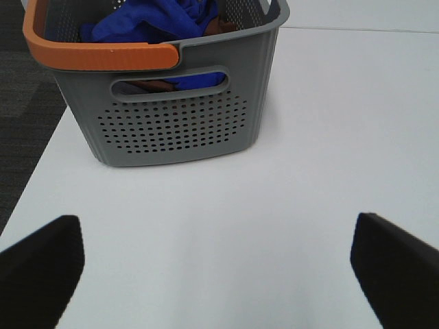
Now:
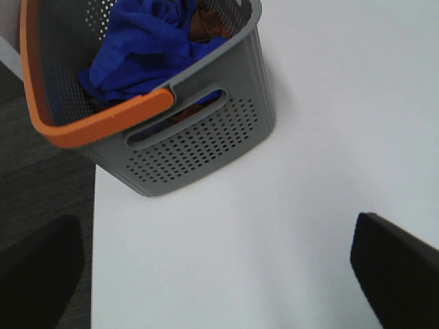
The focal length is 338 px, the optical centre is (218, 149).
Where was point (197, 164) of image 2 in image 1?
[169, 146]
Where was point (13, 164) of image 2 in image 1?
out of view
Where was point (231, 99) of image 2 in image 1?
[229, 91]
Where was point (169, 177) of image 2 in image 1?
[135, 148]
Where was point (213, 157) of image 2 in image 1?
[187, 147]
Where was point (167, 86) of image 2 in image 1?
[177, 44]
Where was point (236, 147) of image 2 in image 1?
[213, 145]
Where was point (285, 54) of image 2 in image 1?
[284, 86]
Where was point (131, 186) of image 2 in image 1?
[93, 144]
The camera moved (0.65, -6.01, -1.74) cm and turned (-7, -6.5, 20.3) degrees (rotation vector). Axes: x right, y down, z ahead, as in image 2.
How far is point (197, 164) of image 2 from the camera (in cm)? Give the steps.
In image 1: (169, 146)
Lens distortion: small
Without the rotation = (169, 146) rotated by (7, 6.5, -20.3) degrees = (202, 116)
Parallax in y = 116 − 164 = -48 px
Pixels from centre = 116 − 149 = -33 px
Depth = (focal length × move down − pixels from centre × move ahead) ÷ parallax = (338 × (-6.01) − (-33) × (-1.74)) ÷ (-48) = (-2031.38 − 57.42) ÷ (-48) = -2088.8 ÷ (-48) = 43.5 cm
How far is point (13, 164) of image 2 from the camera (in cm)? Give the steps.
In image 1: out of view, so can't triangulate
Depth ≈ 172.9 cm
